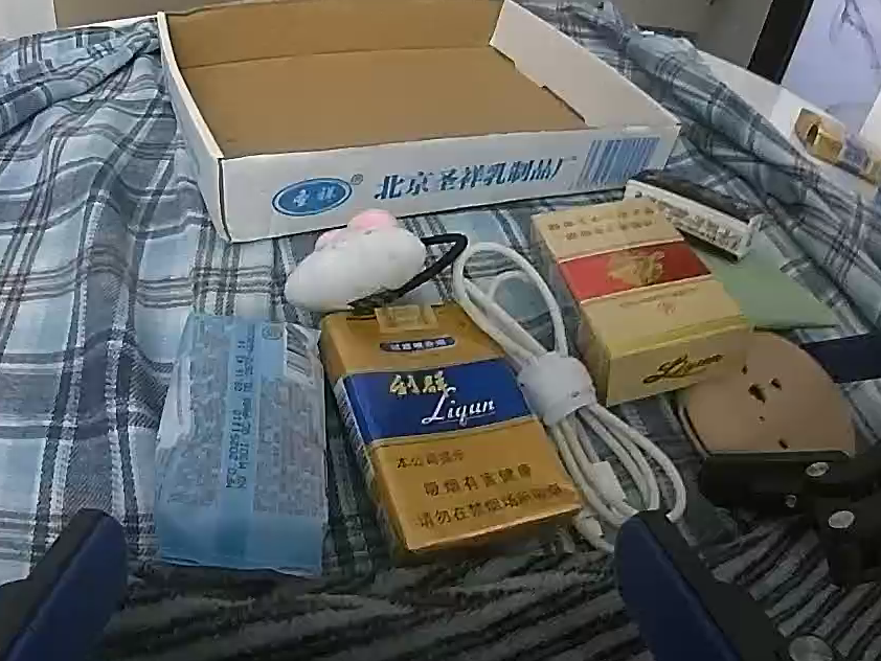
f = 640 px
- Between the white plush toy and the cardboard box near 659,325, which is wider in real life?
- The cardboard box.
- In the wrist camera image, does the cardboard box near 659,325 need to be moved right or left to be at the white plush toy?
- Left.
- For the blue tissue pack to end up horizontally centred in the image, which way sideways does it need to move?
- Right.
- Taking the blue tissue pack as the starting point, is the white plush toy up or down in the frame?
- Up.
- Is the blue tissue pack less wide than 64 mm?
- Yes.
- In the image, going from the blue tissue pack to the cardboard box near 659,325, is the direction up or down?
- Up.
